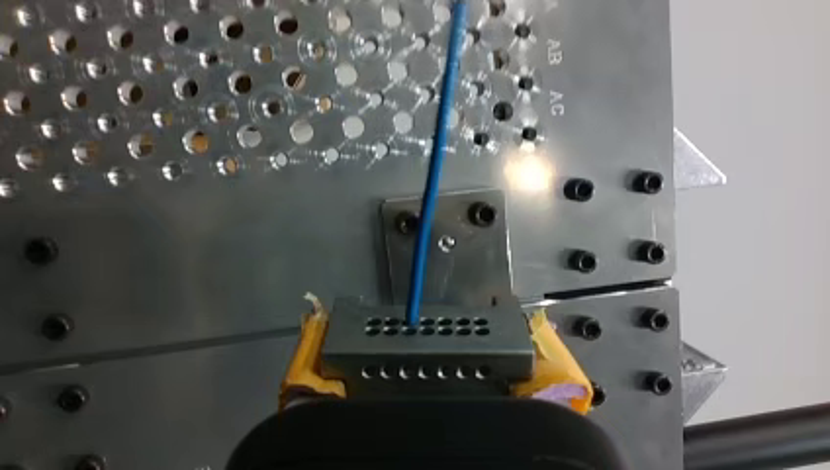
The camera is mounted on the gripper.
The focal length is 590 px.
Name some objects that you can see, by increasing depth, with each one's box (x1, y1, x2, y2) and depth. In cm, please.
black bolt: [23, 237, 59, 266]; 22.3 cm
gray metal plate: [0, 0, 673, 364]; 22.5 cm
black bolt: [41, 313, 74, 341]; 22.7 cm
black bolt: [55, 386, 90, 413]; 23.3 cm
black bolt: [395, 212, 419, 235]; 23.5 cm
black bolt: [468, 202, 497, 227]; 23.7 cm
gray metal plate: [0, 337, 296, 470]; 24.0 cm
black bolt: [564, 178, 595, 202]; 24.1 cm
black bolt: [632, 170, 664, 194]; 24.8 cm
black bolt: [636, 241, 668, 264]; 24.8 cm
black bolt: [568, 251, 597, 274]; 25.0 cm
black bolt: [574, 317, 601, 341]; 25.4 cm
black bolt: [640, 309, 669, 333]; 25.8 cm
black bolt: [646, 372, 673, 396]; 25.9 cm
black bolt: [591, 382, 607, 407]; 25.9 cm
gray metal plate: [548, 288, 683, 470]; 26.6 cm
black tube: [683, 403, 830, 470]; 31.5 cm

